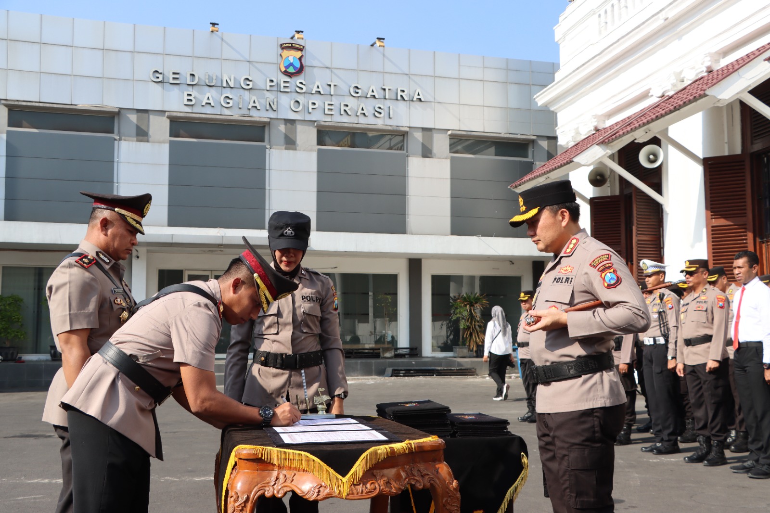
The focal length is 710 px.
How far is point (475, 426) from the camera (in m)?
3.77
